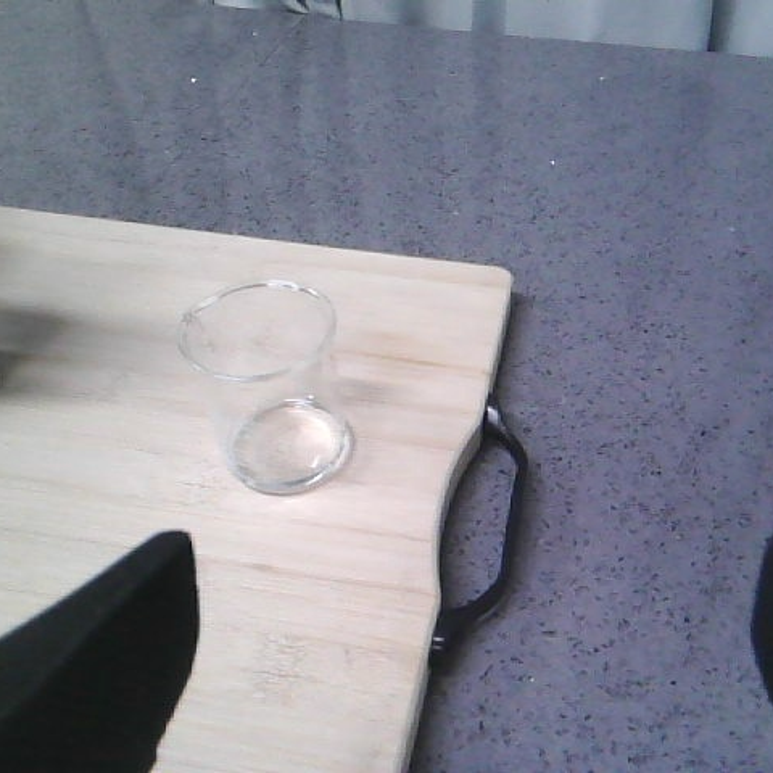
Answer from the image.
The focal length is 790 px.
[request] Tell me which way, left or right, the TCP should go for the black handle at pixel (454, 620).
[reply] For the black handle at pixel (454, 620), it's left.
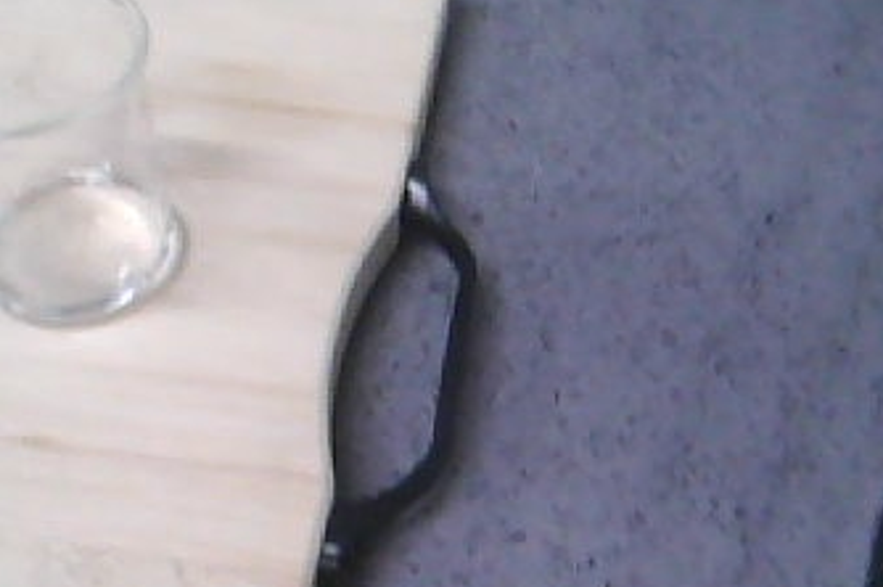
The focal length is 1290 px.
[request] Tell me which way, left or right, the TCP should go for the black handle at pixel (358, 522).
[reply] For the black handle at pixel (358, 522), it's left.
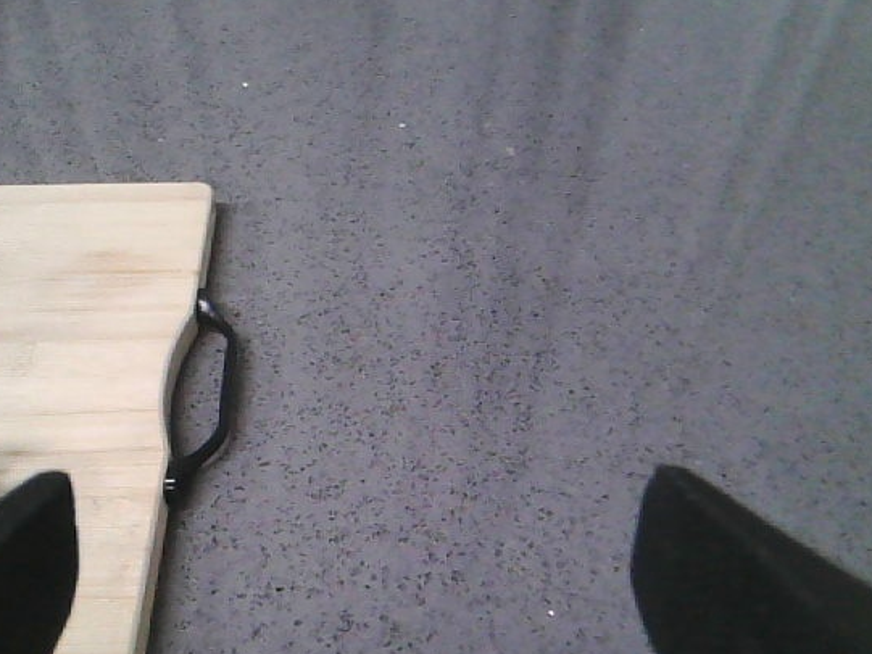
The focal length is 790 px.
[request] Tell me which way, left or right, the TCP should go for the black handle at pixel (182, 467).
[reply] For the black handle at pixel (182, 467), it's left.
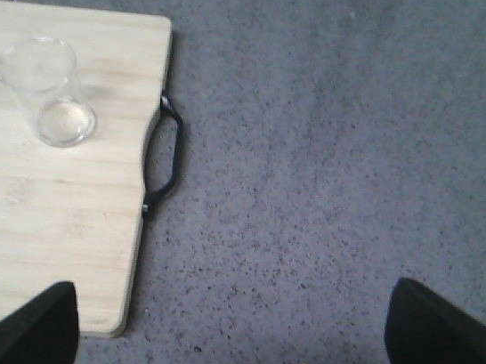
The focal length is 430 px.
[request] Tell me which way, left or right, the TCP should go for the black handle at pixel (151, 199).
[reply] For the black handle at pixel (151, 199), it's left.
